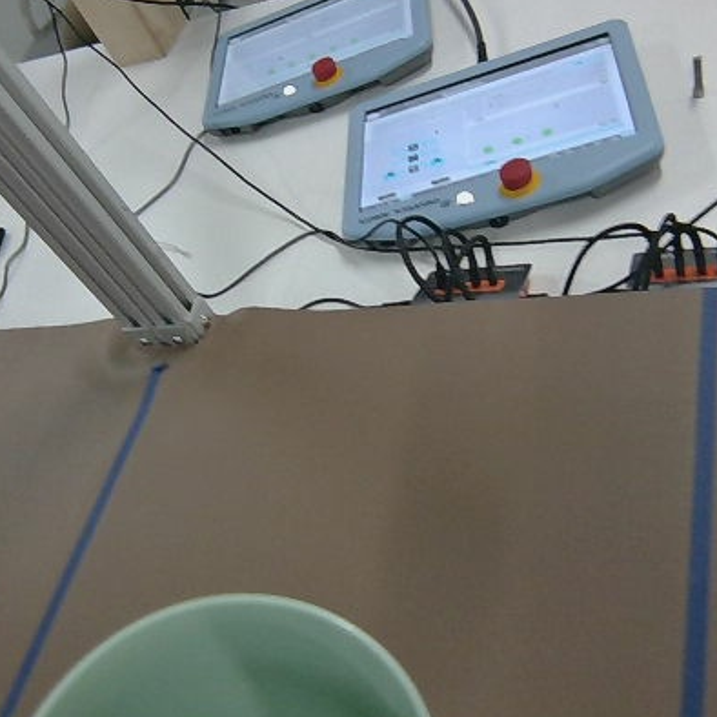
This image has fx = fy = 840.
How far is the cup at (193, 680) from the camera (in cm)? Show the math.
Physical size: about 7.5 cm
Edges: (62, 680), (410, 680)
Apparent size = 410 - 62 = 348 px
Depth = focal length * physical size / apparent size = 840 * 7.5 / 348 = 18.1 cm
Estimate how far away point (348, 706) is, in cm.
19.9
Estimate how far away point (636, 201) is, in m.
0.722
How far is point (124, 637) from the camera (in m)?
0.184
